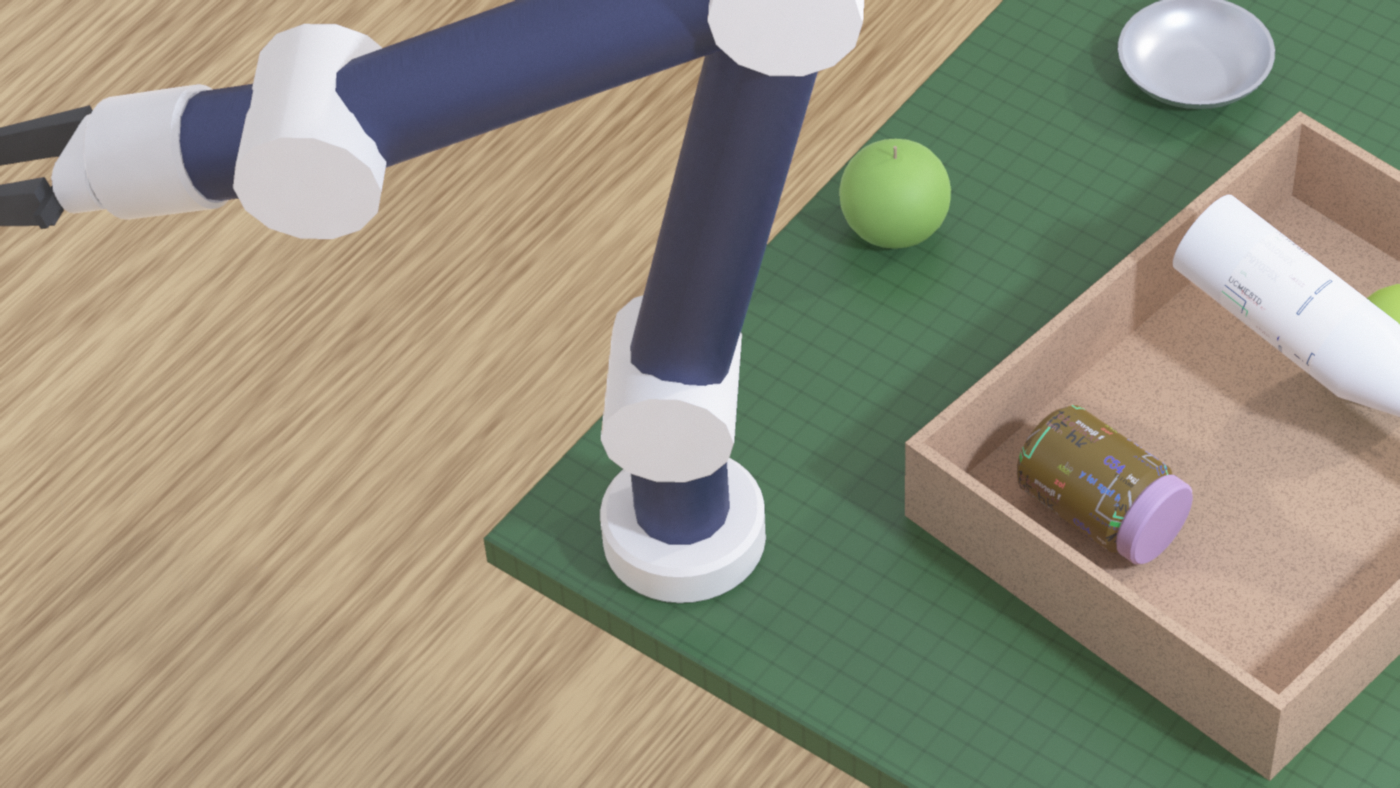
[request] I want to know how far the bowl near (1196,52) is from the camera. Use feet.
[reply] The distance from the camera to the bowl near (1196,52) is 7.7 feet.
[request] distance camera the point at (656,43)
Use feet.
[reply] The depth of the point at (656,43) is 5.6 feet.
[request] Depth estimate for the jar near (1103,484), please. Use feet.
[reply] The camera depth at the jar near (1103,484) is 6.7 feet.
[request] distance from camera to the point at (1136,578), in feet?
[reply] The depth of the point at (1136,578) is 6.8 feet.
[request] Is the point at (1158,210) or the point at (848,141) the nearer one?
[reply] In the depth comparison of the point at (1158,210) and the point at (848,141), the closer one is the point at (1158,210).
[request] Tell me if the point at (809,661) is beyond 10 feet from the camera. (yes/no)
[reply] no
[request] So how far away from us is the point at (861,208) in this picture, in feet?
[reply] The point at (861,208) appears at a camera distance of 7.3 feet.
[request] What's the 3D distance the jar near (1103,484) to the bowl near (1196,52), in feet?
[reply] A straight line from the jar near (1103,484) to the bowl near (1196,52) would be 1.5 feet long.
